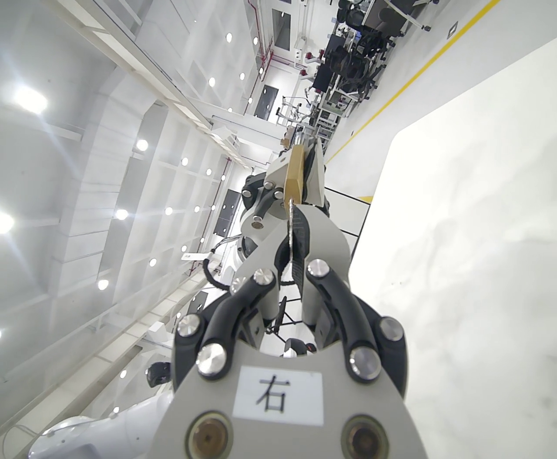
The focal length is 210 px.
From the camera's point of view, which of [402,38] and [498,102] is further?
[402,38]

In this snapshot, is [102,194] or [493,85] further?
[102,194]

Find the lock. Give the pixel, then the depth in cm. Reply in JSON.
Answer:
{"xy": [294, 175], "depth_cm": 14.1}

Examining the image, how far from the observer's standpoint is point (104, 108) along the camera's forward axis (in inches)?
117.92

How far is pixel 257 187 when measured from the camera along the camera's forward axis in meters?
0.20

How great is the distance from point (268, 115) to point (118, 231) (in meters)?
5.21

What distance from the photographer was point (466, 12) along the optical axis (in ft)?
5.15

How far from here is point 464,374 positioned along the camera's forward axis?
0.20 metres

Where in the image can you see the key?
[290, 228]

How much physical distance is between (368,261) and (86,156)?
4332 millimetres

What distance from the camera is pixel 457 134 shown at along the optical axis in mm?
327

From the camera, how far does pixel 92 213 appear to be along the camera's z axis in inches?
132.42

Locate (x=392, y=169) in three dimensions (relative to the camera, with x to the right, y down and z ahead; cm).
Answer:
(26.1, -11.7, 51.6)

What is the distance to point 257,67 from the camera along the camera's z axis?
21.283 ft

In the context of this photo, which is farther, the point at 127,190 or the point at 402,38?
the point at 127,190

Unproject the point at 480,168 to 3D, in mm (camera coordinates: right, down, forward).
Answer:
(254, -63, 267)

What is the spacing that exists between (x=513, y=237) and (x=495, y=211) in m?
0.04

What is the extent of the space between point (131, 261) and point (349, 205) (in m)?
5.02

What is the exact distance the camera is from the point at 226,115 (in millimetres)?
5360
